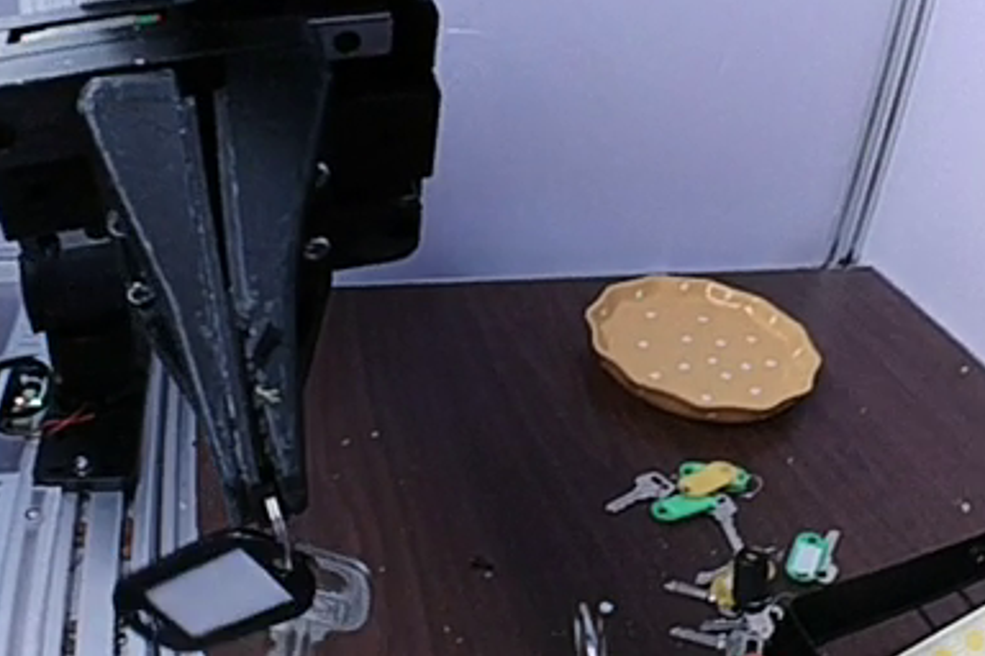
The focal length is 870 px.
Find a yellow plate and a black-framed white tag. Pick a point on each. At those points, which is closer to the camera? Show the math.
Yellow plate: pixel (704, 349), depth ≈ 71.6 cm
Black-framed white tag: pixel (219, 590), depth ≈ 12.7 cm
Compare the depths: 12.7 < 71.6
Closer: black-framed white tag
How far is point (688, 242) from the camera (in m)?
0.93
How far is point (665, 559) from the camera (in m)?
0.51
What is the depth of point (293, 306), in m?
0.14
